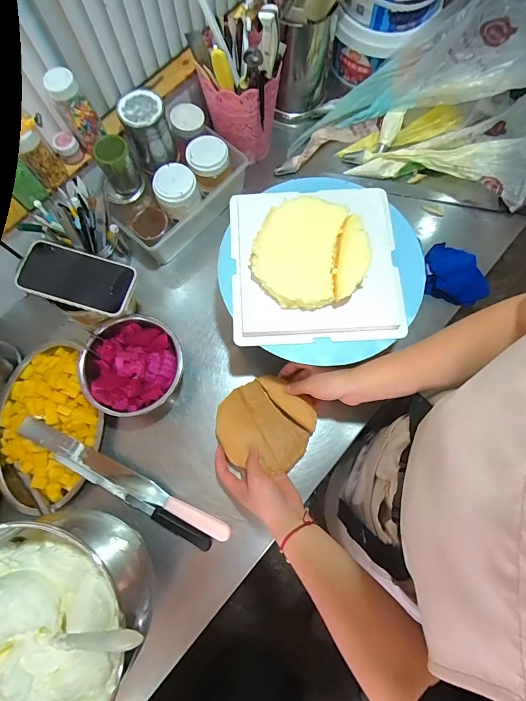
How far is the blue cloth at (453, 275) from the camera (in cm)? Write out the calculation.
Edge pixels: (424, 289), (489, 289)
Actual size: about 11.6 cm
Size in pixels = 489 - 424 = 65 px
Focal length: about 370 px
Depth = focal length * actual size / size in pixels = 370 * 11.6 / 65 = 66.0 cm
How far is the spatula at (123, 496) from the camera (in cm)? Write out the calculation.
Edge pixels: (55, 454), (210, 548)
Actual size: about 27.7 cm
Size in pixels = sqrt((210 - 55)^2 + (548 - 454)^2) = 181 px
Depth = focal length * actual size / size in pixels = 370 * 27.7 / 181 = 56.6 cm
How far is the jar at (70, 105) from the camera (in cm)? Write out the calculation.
Edge pixels: (50, 68), (96, 142)
Actual size: about 12.6 cm
Size in pixels = sqrt((96 - 50)^2 + (142 - 68)^2) = 87 px
Depth = focal length * actual size / size in pixels = 370 * 12.6 / 87 = 53.6 cm
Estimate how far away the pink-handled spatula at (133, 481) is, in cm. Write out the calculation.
Edge pixels: (20, 424), (225, 540)
Actual size: about 36.3 cm
Size in pixels = sqrt((225 - 20)^2 + (540 - 424)^2) = 236 px
Depth = focal length * actual size / size in pixels = 370 * 36.3 / 236 = 56.9 cm
